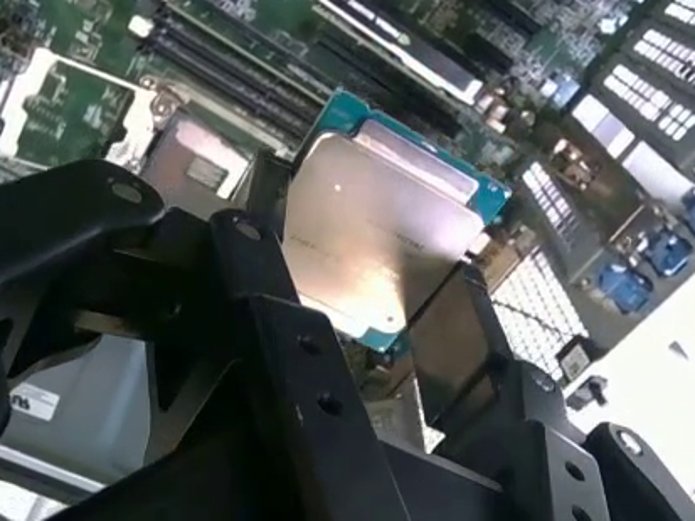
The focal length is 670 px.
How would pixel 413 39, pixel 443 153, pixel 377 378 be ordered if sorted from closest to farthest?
pixel 443 153
pixel 413 39
pixel 377 378

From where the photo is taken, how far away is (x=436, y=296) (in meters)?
0.148

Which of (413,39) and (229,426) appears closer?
(229,426)

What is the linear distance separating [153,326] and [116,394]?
0.832 ft

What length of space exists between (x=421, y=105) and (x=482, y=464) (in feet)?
0.886

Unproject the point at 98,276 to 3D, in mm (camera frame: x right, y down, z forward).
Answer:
(-37, 2, 98)

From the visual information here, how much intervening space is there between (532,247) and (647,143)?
3.43 inches

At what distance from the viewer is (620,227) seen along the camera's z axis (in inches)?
10.71

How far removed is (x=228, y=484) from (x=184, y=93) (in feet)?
0.986

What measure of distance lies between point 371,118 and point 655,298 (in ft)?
0.559

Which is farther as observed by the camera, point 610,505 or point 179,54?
point 179,54

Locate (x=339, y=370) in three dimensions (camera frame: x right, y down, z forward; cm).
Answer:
(-0.1, 1.4, 8.6)

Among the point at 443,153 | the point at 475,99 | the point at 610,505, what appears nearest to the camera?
the point at 610,505

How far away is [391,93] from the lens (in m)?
0.346

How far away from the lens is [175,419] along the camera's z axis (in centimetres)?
9.9

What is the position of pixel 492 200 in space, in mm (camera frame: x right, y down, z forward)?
(31, -13, 142)

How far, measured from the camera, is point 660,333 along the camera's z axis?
0.809 feet

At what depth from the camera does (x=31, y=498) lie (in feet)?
0.926

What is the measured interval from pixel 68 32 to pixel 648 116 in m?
0.277

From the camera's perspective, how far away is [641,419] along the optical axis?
20.09 inches

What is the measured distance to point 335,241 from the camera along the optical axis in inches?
5.66

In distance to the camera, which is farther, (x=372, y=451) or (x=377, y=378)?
(x=377, y=378)

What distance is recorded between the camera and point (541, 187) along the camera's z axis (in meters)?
0.339
